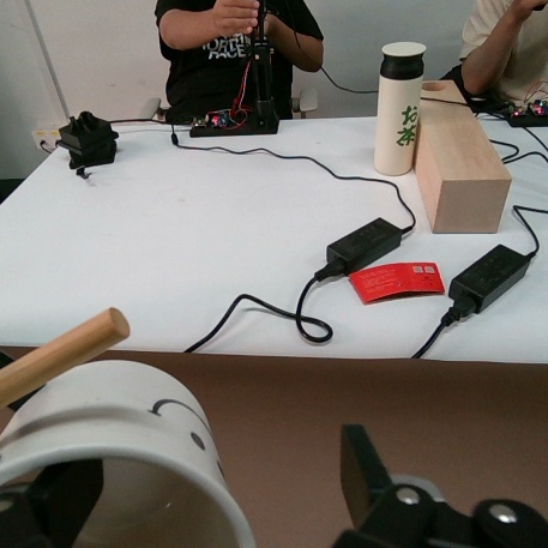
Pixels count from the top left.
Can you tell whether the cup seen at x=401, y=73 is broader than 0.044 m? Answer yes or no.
Yes
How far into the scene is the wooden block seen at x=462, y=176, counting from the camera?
63.9 cm
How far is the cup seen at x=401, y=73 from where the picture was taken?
72.0 cm
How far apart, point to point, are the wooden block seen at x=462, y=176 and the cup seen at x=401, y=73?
20.3 cm
